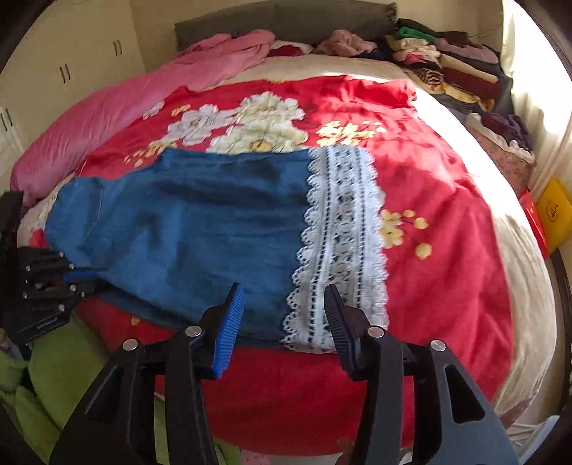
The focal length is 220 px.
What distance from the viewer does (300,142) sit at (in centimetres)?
31.0

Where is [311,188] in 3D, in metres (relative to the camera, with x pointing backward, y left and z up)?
(-0.213, -0.027, 0.046)

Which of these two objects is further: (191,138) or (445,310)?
(191,138)

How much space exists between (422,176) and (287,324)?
0.756 ft

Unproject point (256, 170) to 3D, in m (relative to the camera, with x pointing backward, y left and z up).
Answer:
(-0.241, 0.031, 0.073)

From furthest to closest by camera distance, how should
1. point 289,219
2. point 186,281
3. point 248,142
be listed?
point 248,142 → point 289,219 → point 186,281

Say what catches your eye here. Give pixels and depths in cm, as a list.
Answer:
- bedspread (447, 222): 18.5 cm

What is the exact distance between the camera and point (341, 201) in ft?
0.649

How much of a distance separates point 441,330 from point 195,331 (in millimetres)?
167

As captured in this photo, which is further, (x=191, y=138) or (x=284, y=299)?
(x=191, y=138)

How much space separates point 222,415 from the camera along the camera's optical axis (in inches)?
4.61

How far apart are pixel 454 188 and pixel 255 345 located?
29.6cm

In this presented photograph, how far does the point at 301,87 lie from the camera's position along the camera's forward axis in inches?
16.84

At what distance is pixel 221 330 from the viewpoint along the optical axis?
0.078m

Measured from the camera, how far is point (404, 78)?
757mm

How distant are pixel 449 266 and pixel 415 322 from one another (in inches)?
2.56

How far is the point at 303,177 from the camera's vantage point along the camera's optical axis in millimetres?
220

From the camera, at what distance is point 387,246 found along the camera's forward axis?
181 millimetres
